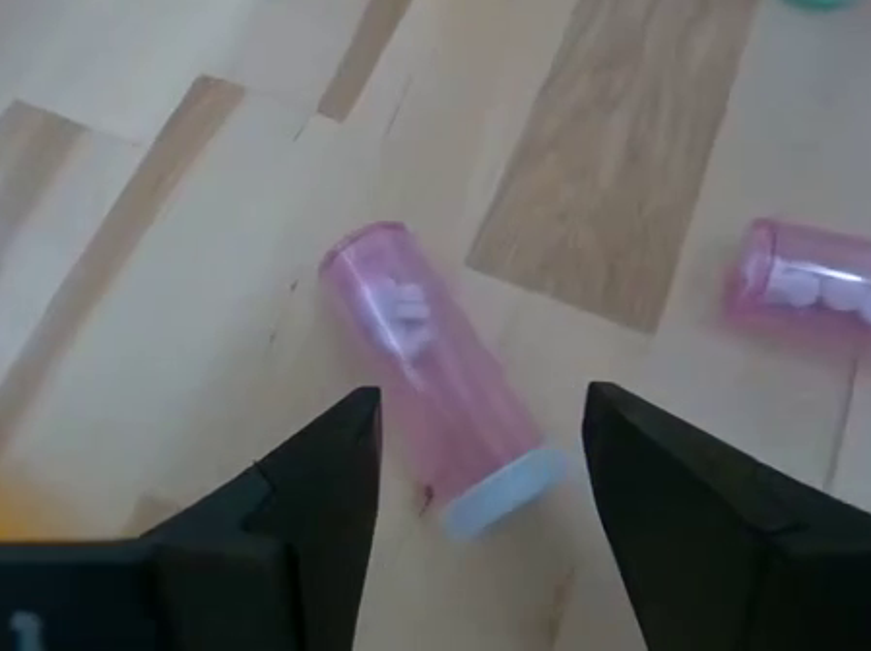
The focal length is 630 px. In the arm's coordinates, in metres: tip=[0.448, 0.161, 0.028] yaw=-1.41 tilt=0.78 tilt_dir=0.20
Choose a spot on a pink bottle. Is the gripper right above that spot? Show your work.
Pink bottle: pixel (433, 378)
Where the gripper would land: (483, 439)
Error right in the image ≈ -0.011 m
Error up in the image ≈ 0.013 m
Image right, in the arm's axes = (cos(yaw), sin(yaw)) = (cos(-1.41), sin(-1.41)) = (0.160, -0.987)
Image up, in the arm's axes = (-sin(yaw), cos(yaw)) = (0.987, 0.160)
Move = error right × image right + error up × image up = -0.011 × (0.160, -0.987) + 0.013 × (0.987, 0.160) = (0.011, 0.013) m
New position = tip + move = (0.448, 0.161) + (0.011, 0.013) = (0.459, 0.174) m
Length of the move = √(0.011² + 0.013²) = 0.017 m
Lined up (within 0.02 m)? 0.017 < 0.02, so yes
